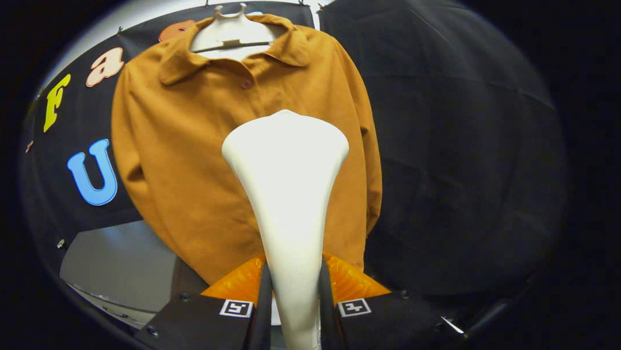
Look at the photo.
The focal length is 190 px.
Where along the depth axis is pixel (167, 122), counting from the camera in cm? A rough figure will do.
19 cm

In terms of distance to the camera, which is greater: pixel (343, 289) or pixel (205, 199)?
Pixel (205, 199)

From where the camera stands, is pixel (352, 169) or pixel (295, 316) closer?
Pixel (295, 316)

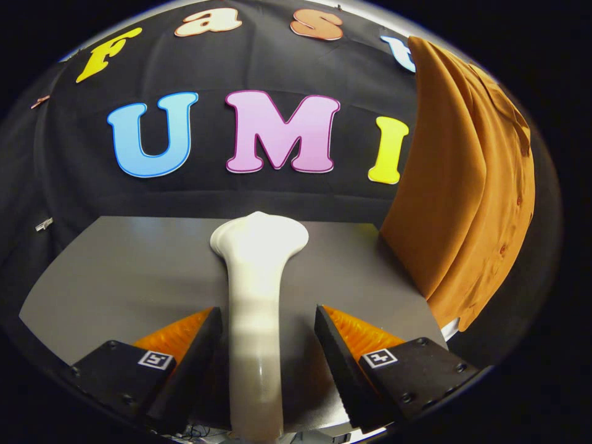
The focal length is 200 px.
Where along the depth axis is pixel (274, 339), counting from the camera in cm? A rough figure will do.
12 cm

In terms of distance to the camera, which is greater: pixel (267, 133) or pixel (343, 275)?
Pixel (267, 133)

From where the camera stands, is pixel (289, 350) or pixel (147, 267) closer?
Pixel (289, 350)

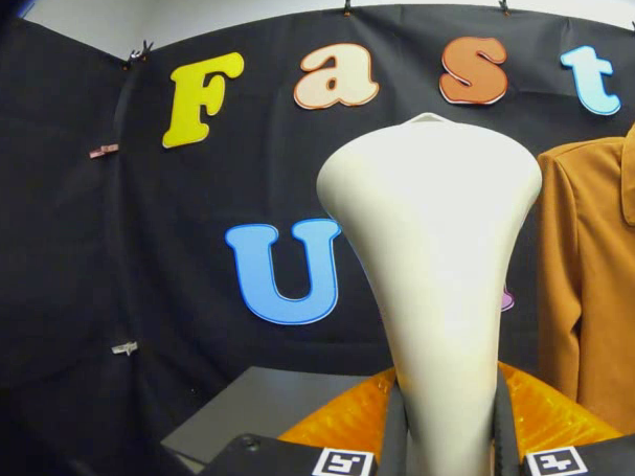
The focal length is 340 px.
Where along the depth axis is pixel (543, 1), counting from the camera in cm? A rough figure will do.
74 cm

In terms of distance to the camera, which is greater: pixel (475, 406) or pixel (572, 139)?
Pixel (572, 139)

From where the camera stands, is pixel (447, 105) or pixel (182, 368) closer?
Pixel (447, 105)

